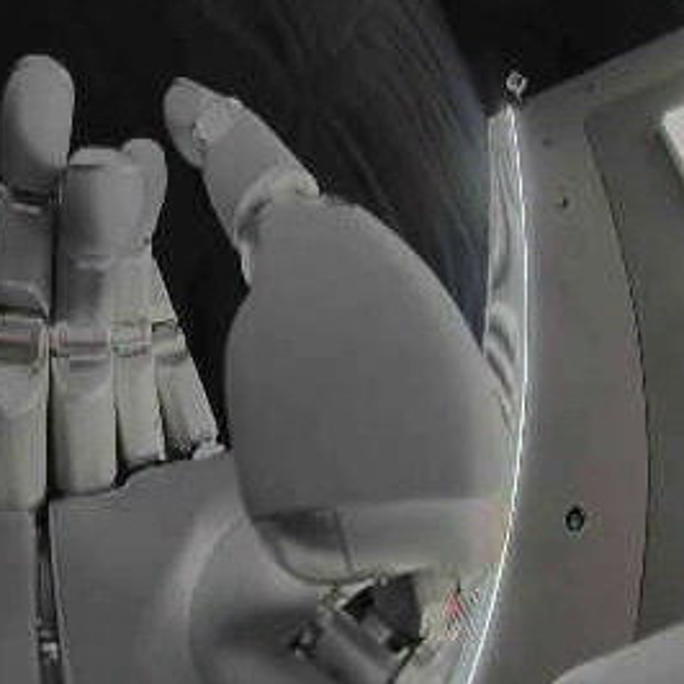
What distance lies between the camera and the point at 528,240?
202.0 centimetres

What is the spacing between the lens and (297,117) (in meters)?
0.771

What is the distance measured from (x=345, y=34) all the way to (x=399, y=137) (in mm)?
357

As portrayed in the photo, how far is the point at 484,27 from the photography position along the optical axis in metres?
2.251

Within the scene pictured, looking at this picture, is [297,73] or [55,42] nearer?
[55,42]

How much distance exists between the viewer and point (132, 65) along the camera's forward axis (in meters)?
0.437

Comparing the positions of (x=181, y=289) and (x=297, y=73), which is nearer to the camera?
(x=181, y=289)

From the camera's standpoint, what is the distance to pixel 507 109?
107.29 inches

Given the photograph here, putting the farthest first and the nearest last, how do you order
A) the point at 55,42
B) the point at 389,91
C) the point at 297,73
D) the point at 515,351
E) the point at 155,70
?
the point at 515,351 → the point at 389,91 → the point at 297,73 → the point at 155,70 → the point at 55,42

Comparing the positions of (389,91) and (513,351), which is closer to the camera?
(389,91)

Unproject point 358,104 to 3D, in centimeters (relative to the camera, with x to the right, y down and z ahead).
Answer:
(8.2, -58.7, 100.6)

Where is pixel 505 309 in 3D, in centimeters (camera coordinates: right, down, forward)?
(86.6, -10.1, 180.5)

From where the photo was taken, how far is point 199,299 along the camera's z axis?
20.78 inches

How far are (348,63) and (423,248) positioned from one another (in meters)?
0.567

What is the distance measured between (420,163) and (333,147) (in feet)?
1.937

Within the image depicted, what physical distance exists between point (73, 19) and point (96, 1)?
6.2cm

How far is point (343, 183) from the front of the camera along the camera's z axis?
89.1 cm

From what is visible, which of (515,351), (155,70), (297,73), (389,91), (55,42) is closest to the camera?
(55,42)

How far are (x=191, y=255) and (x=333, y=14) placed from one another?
908 mm

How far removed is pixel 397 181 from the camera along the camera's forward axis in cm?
114.9

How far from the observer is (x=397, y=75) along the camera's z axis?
1.281 metres

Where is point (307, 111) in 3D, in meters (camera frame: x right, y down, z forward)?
(-0.067, -0.462, 0.801)

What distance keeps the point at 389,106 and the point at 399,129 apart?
0.079 meters
